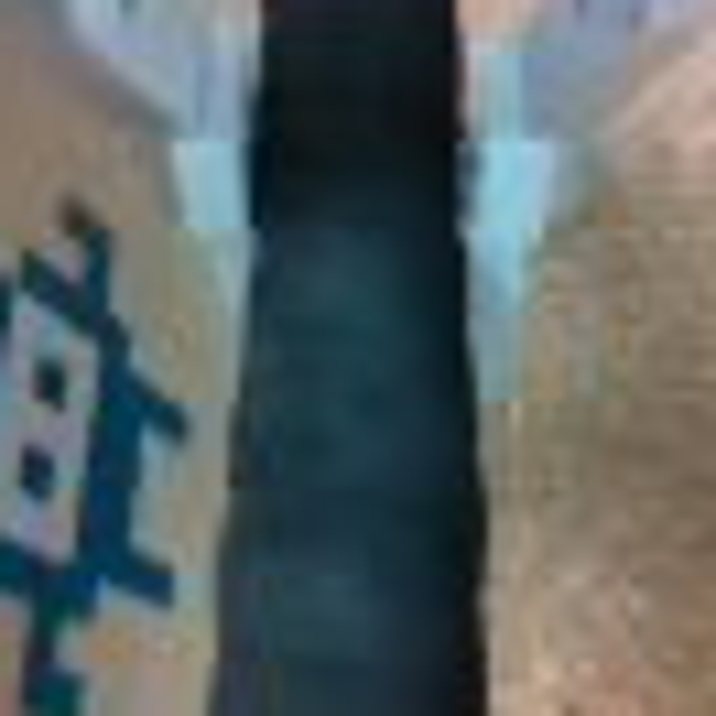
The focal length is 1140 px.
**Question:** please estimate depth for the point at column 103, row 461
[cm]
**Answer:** Roughly 13.5 centimeters from the viewpoint.

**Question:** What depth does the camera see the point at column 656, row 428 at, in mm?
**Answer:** Approximately 270 millimeters.

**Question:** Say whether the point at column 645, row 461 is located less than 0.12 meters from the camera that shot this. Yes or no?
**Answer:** no

